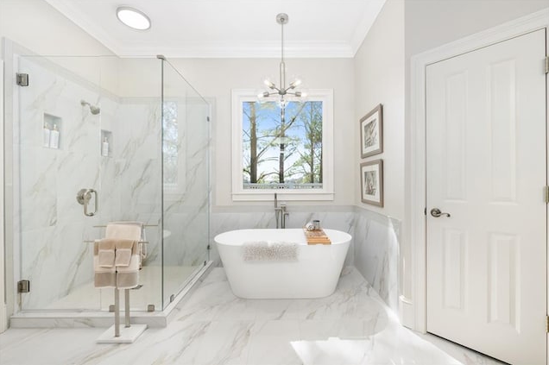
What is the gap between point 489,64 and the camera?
170cm

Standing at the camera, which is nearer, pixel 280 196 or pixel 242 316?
pixel 242 316

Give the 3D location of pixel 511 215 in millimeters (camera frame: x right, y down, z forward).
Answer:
(1416, 196, 1628)

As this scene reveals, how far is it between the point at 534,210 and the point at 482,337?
2.87ft

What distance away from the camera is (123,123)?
222 cm

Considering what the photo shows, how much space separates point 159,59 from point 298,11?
4.75ft

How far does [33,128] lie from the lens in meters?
2.13

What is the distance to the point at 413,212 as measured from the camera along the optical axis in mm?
2012

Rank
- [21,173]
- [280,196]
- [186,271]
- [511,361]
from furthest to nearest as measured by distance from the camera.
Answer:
[280,196] > [186,271] > [21,173] > [511,361]

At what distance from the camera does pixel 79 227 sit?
7.37 ft

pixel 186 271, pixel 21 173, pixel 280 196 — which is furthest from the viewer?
pixel 280 196

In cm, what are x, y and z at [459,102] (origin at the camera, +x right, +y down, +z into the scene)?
(124, -54, 183)

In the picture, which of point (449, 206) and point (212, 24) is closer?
point (449, 206)

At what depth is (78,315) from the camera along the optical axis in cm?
206

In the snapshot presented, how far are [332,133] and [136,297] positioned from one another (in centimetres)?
266

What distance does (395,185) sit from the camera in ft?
7.32

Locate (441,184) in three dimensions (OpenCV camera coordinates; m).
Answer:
(1.17, 0.01, 1.91)

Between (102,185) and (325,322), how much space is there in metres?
2.10

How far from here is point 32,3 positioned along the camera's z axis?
2.19 meters

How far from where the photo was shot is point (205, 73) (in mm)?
3369

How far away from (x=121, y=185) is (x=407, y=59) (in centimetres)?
241

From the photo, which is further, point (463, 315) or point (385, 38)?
point (385, 38)

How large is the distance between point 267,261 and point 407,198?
127 cm
